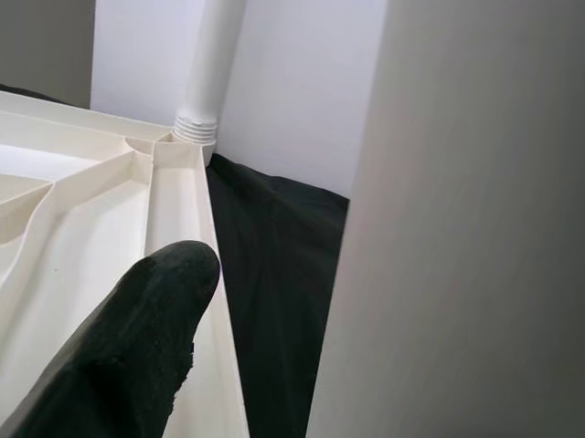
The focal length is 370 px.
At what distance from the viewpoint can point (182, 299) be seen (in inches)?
2.92

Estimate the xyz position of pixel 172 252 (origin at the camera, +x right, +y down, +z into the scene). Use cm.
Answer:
(-3.0, 0.9, 9.3)

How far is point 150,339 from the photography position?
0.063 meters

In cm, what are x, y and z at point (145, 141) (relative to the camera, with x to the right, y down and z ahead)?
(-16.3, -8.2, 40.8)

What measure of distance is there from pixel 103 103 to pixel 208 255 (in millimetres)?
393

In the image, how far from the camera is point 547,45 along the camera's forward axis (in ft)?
0.298

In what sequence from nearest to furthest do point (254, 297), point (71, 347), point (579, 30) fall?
point (71, 347) → point (579, 30) → point (254, 297)

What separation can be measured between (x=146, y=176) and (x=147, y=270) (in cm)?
34.7

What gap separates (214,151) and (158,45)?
0.418ft

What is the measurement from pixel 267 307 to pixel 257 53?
0.268m

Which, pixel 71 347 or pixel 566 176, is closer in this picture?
pixel 71 347

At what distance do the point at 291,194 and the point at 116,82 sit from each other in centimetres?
23.3

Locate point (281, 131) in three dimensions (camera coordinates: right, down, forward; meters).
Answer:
(-0.012, -0.096, 0.424)

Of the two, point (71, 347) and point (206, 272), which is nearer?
point (71, 347)

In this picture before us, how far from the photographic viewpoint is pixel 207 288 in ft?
0.290

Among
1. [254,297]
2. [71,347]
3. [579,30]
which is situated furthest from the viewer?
[254,297]

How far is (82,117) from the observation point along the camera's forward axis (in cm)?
41.8

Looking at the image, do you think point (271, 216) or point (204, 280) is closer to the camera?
point (204, 280)

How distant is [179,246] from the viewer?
0.100 metres

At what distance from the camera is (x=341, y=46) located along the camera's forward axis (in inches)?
15.19

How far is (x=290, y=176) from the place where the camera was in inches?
17.34

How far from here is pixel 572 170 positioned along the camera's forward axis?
0.086 metres

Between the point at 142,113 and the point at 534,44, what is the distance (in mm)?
400
